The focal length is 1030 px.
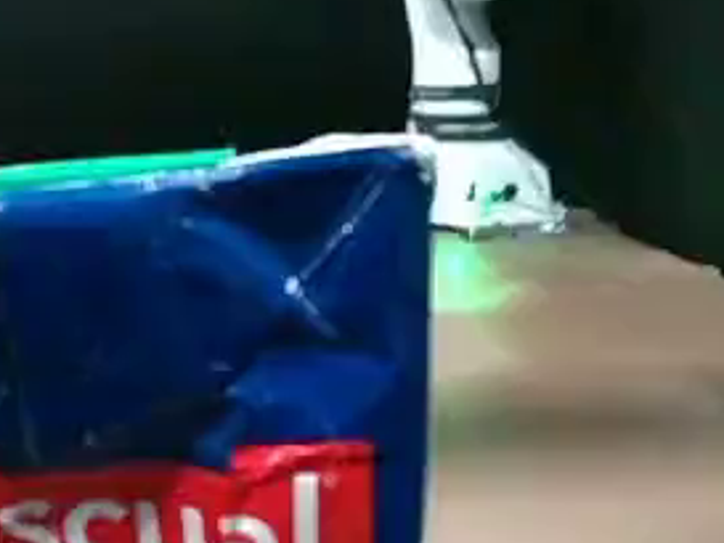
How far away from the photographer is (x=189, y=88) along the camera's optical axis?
1907mm

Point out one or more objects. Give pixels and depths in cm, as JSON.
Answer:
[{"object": "carton", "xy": [72, 507], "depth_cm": 8.2}]

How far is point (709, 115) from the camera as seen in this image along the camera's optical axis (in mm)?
1214

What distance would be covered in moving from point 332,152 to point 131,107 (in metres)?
1.888

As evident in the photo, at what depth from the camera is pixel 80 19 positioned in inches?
72.37

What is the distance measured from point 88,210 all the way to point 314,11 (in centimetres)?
190.4

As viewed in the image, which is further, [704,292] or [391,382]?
[704,292]

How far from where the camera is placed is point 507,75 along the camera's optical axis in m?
1.440

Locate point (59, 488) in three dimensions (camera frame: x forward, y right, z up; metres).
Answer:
(0.081, -0.025, -0.018)

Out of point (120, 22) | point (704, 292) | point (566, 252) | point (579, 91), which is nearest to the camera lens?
point (704, 292)

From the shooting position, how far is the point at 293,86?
194.4 cm

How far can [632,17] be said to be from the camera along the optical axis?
4.405 feet

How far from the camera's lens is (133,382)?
7.9 cm

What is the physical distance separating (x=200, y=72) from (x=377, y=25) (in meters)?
0.340

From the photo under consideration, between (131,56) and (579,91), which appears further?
(131,56)

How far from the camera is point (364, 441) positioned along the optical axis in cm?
8.3

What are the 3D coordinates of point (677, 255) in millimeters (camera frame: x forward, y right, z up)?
(1266, 360, 17)

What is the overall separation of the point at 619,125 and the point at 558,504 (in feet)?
2.780
